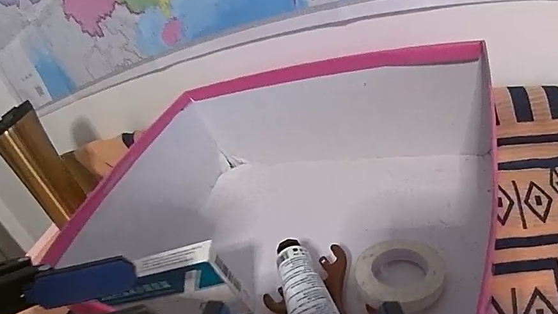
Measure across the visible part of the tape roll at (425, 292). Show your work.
Real size ≈ 5.8 cm
Opposite edges: (354, 274), (445, 279)
Size in the image = √((445 − 354)² + (279 − 274)²) = 91 px
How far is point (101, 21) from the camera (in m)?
0.414
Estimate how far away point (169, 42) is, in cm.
40.3
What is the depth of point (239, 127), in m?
0.391
